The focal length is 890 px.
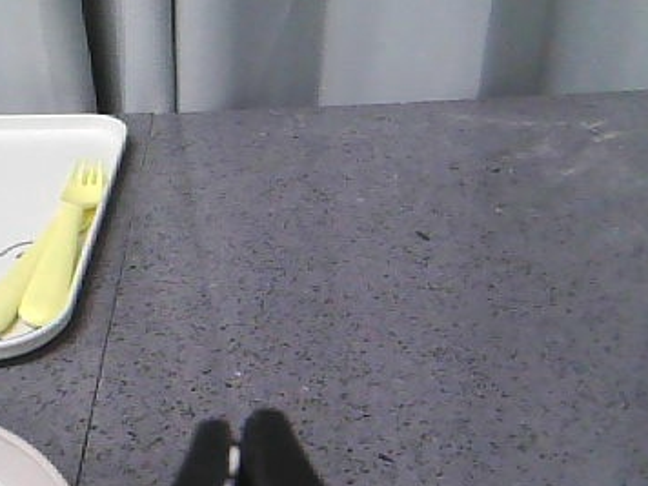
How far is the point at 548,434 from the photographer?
1.260ft

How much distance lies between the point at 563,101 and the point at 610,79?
0.177 ft

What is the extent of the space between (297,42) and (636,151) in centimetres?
24.8

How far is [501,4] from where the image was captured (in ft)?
2.179

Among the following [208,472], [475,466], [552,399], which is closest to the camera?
[208,472]

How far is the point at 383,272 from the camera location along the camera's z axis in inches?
19.17

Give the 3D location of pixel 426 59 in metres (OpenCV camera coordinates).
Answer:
(0.076, -0.137, 0.680)

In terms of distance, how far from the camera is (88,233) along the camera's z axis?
0.488m

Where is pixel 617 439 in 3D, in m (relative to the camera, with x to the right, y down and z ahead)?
(0.119, 0.080, 0.383)

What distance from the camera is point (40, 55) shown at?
635mm

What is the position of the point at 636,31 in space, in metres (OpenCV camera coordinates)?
(0.229, -0.156, 0.693)

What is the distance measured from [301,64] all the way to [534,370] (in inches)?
13.62

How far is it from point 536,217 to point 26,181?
31.5cm

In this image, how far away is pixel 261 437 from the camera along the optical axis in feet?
0.344

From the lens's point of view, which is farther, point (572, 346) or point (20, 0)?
point (20, 0)

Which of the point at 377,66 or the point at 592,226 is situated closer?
the point at 592,226

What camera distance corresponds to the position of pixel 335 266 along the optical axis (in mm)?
490

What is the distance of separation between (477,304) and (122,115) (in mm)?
329

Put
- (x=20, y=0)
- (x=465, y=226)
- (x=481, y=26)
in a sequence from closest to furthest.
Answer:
(x=465, y=226), (x=20, y=0), (x=481, y=26)

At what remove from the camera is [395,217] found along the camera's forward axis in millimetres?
537

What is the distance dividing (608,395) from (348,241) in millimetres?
167

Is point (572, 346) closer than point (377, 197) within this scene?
Yes

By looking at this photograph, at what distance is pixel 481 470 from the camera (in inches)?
14.41
